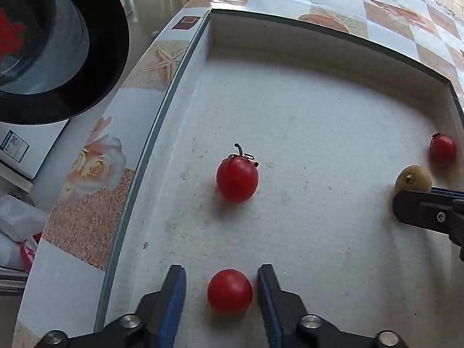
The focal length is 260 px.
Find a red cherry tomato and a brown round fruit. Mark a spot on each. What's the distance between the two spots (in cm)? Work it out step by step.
Red cherry tomato: pixel (230, 291), depth ≈ 10.9 cm
Brown round fruit: pixel (412, 179), depth ≈ 12.0 cm
Difference across the image ≈ 11.8 cm
Depth difference = 12.0 - 10.9 = 1.1 cm
Total distance = √(difference across the image² + depth difference²) = √(11.8² + 1.1²) = 11.9 cm
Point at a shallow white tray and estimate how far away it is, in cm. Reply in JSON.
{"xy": [303, 56], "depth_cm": 17.4}
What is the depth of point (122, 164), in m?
0.156
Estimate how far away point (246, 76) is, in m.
0.171
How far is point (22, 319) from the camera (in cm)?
12.6
